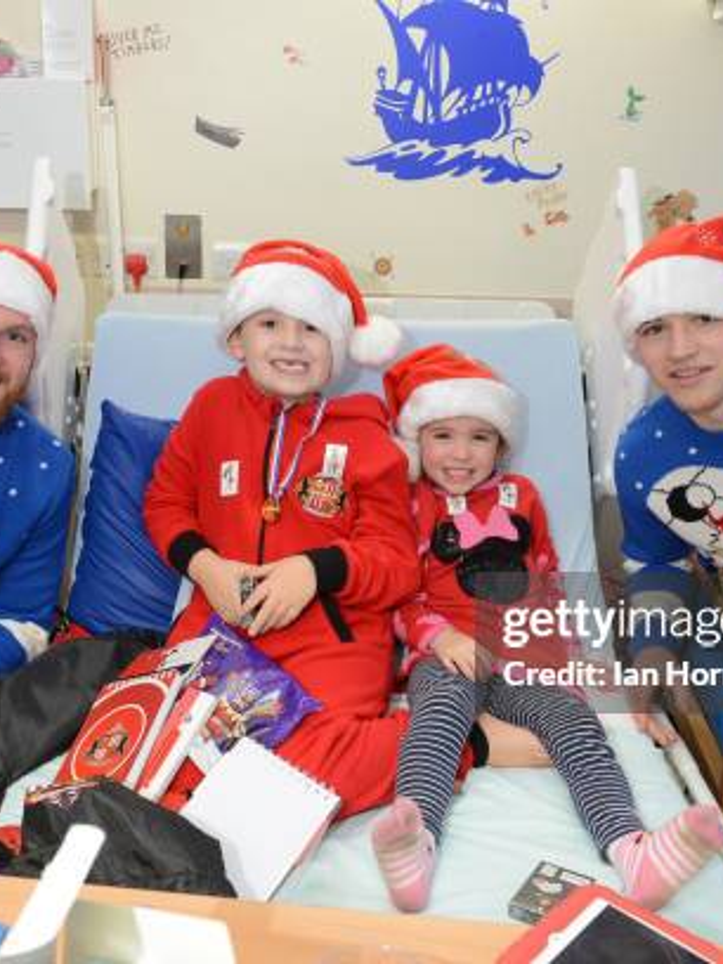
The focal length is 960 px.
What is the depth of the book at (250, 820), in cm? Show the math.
Edges: (316, 780), (239, 898)
True size ≈ 20.6 cm
Size in pixels = √((316 − 239)² + (898 − 780)²) = 141 px
Distance = focal length × true size ÷ size in pixels = 960 × 20.6 ÷ 141 = 140.3 cm
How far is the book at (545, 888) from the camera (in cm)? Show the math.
Edges: (510, 918), (577, 871)
True size ≈ 11.5 cm
Size in pixels = √((577 − 510)² + (918 − 871)²) = 82 px
Distance = focal length × true size ÷ size in pixels = 960 × 11.5 ÷ 82 = 134.6 cm
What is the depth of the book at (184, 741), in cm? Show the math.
Edges: (217, 697), (153, 802)
True size ≈ 18.7 cm
Size in pixels = √((217 − 153)² + (802 − 697)²) = 123 px
Distance = focal length × true size ÷ size in pixels = 960 × 18.7 ÷ 123 = 146.0 cm
